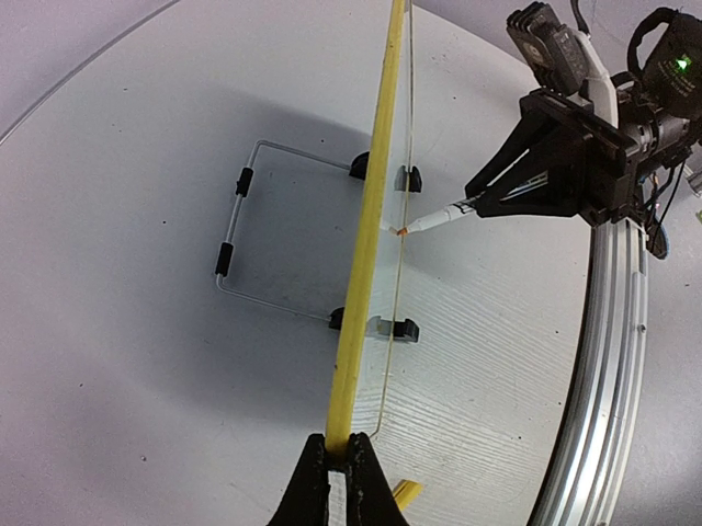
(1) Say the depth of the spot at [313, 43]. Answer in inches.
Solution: around 18 inches
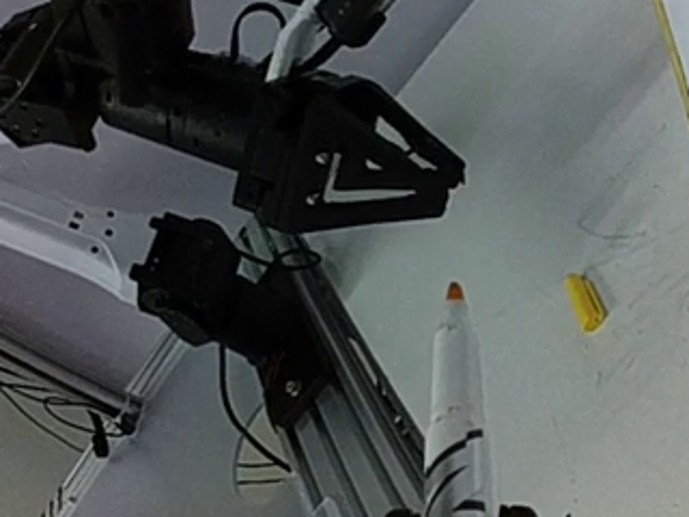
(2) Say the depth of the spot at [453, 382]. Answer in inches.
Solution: around 5 inches
